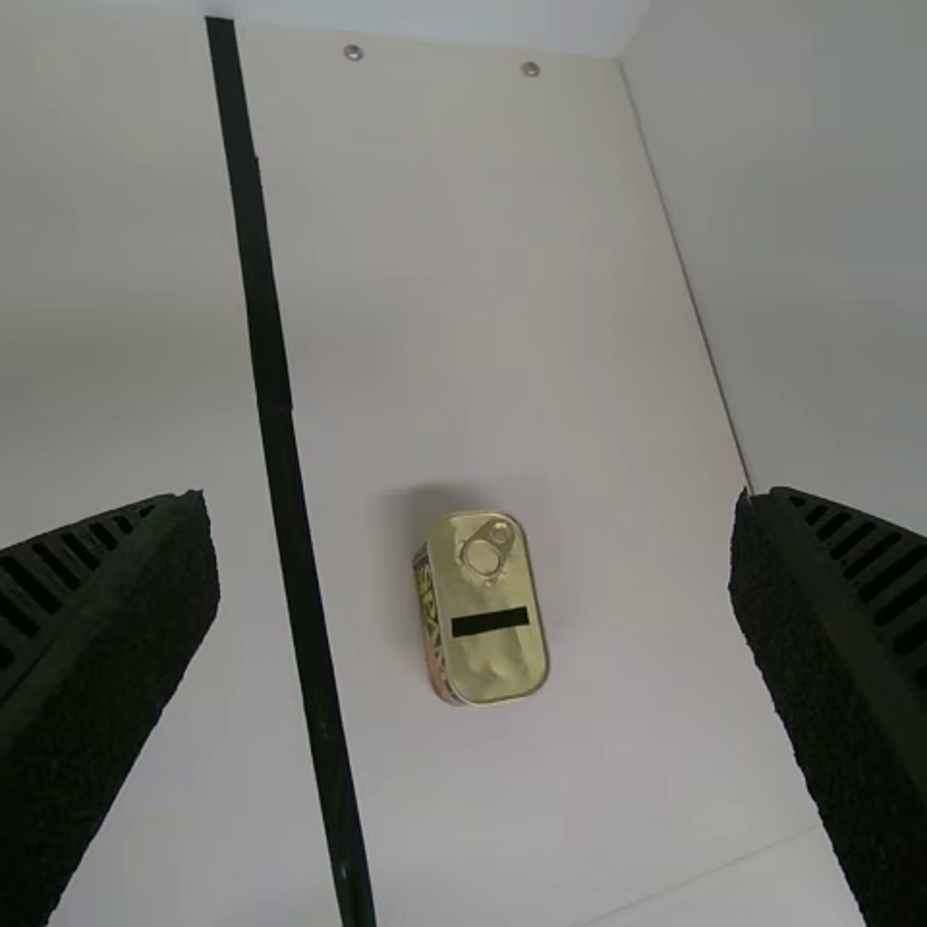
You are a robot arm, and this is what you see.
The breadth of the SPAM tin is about 2.4 inches.
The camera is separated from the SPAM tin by 15.4 inches.
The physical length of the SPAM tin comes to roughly 3.9 inches.
